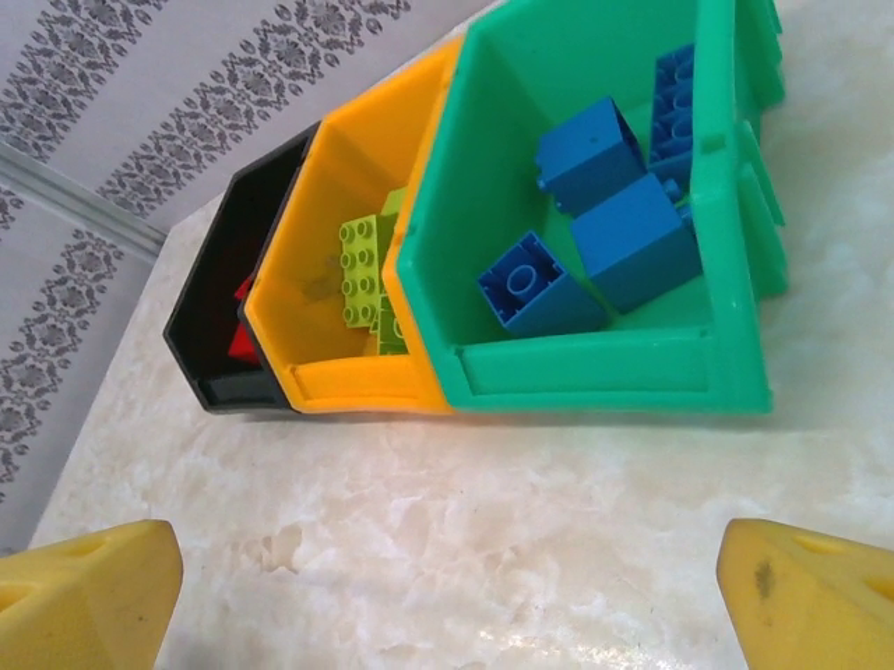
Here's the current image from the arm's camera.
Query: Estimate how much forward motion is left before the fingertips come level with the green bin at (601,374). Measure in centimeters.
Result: 9.2cm
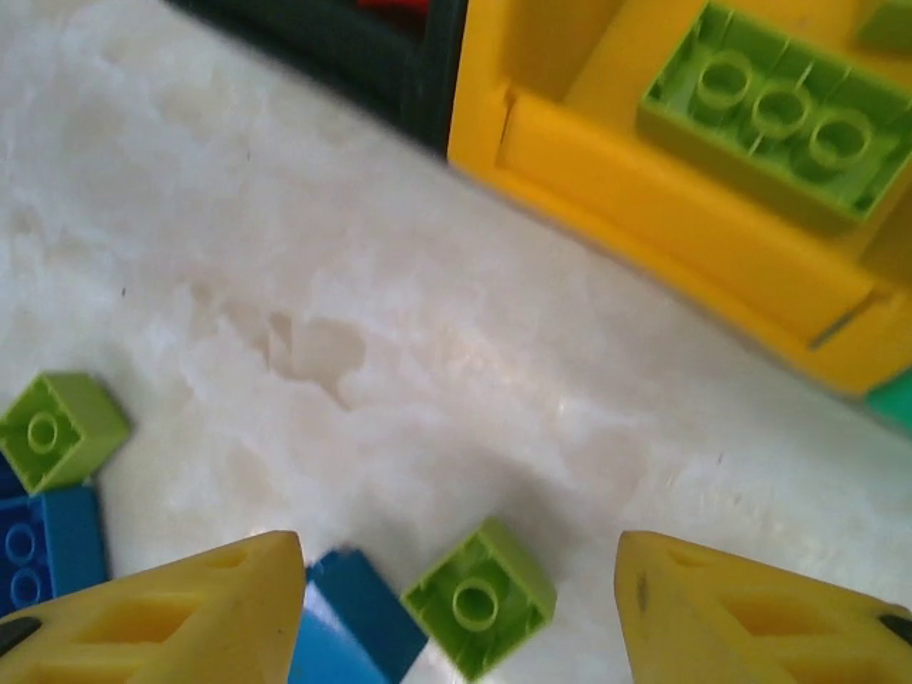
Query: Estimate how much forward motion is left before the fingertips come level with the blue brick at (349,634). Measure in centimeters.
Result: 3.7cm
